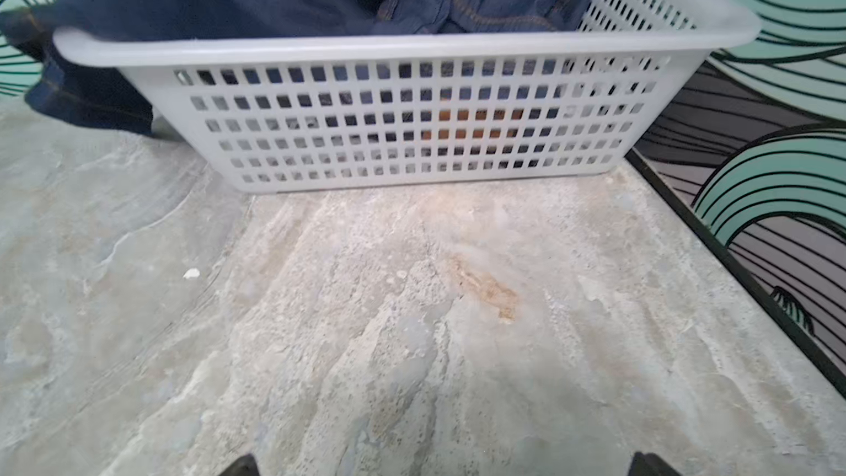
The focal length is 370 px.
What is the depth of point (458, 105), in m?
0.206
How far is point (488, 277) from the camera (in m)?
0.221
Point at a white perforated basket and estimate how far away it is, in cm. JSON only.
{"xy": [415, 121], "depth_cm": 21.3}
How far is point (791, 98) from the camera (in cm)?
25.1
